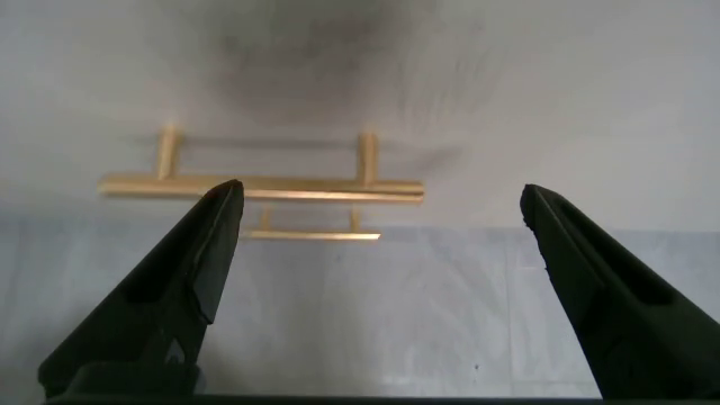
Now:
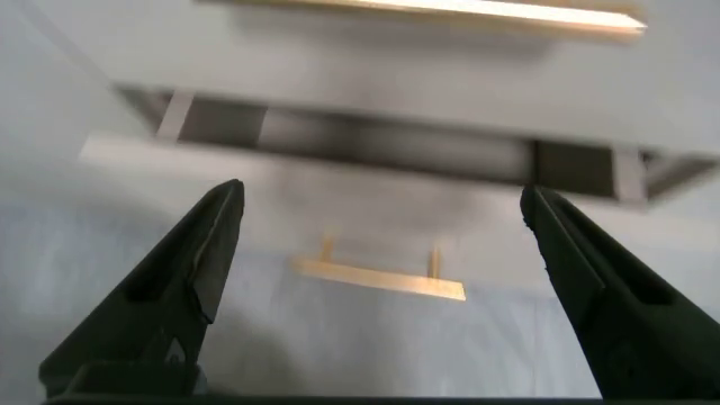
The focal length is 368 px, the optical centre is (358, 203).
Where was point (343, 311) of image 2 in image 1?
[279, 286]
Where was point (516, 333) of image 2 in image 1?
[486, 284]
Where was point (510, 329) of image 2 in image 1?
[478, 280]
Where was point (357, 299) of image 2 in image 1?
[295, 271]
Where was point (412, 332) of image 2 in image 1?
[365, 300]
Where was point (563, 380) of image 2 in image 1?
[541, 333]
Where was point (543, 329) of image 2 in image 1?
[516, 274]
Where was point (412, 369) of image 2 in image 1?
[370, 343]
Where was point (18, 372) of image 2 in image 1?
out of view
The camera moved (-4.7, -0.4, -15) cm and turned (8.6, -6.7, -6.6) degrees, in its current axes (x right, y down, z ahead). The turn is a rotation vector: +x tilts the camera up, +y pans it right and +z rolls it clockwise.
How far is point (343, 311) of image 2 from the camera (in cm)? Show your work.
In image 1: (279, 286)
Lens distortion: small
With the camera's turn undone = (279, 286) rotated by (-8.6, 6.7, 6.6) degrees = (308, 337)
Shift in x = 308 − 343 = -35 px
Pixels from centre = 308 − 358 = -50 px
Depth = (focal length × move right − pixels from centre × move ahead) ÷ shift = (368 × (-4.7) − (-50) × (-15)) ÷ (-35) = (-1729.6 − 750) ÷ (-35) = -2479.6 ÷ (-35) = 70.8 cm
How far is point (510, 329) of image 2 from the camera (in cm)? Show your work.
In image 1: (478, 280)
Lens distortion: small
With the camera's turn undone = (478, 280) rotated by (-8.6, 6.7, 6.6) degrees = (521, 363)
Shift in y = 363 − 329 = 34 px
Pixels from centre = 363 − 203 = 160 px
Depth = (focal length × move down − pixels from centre × move ahead) ÷ shift = (368 × (-0.4) − 160 × (-15)) ÷ 34 = (-147.2 − (-2400)) ÷ 34 = 2252.8 ÷ 34 = 66.3 cm
